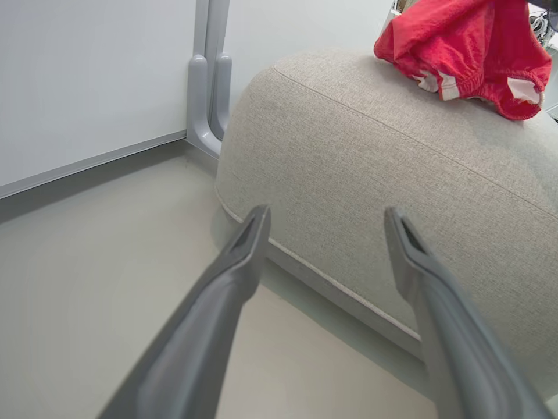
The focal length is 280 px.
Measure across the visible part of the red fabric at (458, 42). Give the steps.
Physical size: about 21.1 cm
Edge pixels: (390, 22), (550, 69)
Size in pixels = sqrt((550 - 390)^2 + (69 - 22)^2) = 167 px
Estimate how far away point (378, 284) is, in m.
0.36
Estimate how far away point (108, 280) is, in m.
0.40
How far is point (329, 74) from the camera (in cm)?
34.2
